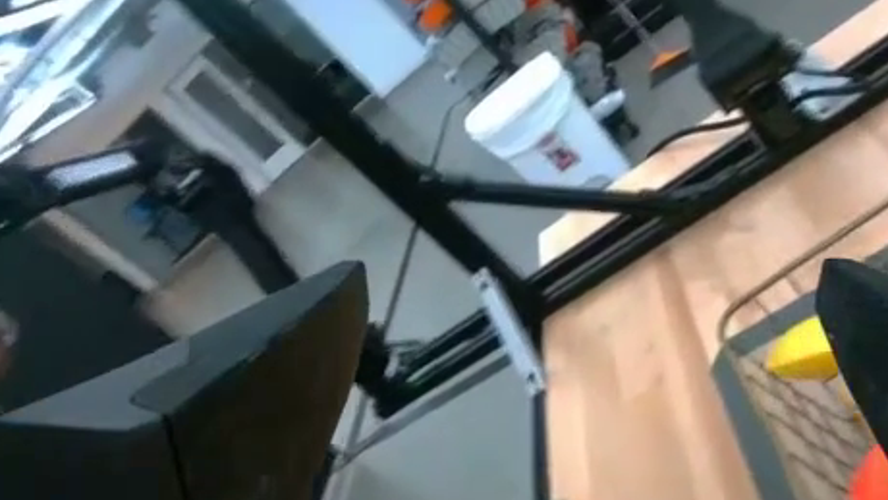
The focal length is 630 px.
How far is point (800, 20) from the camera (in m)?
2.534
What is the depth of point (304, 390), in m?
0.083
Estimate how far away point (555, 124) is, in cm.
237.0
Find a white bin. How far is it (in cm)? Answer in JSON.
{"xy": [531, 124], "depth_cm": 234.4}
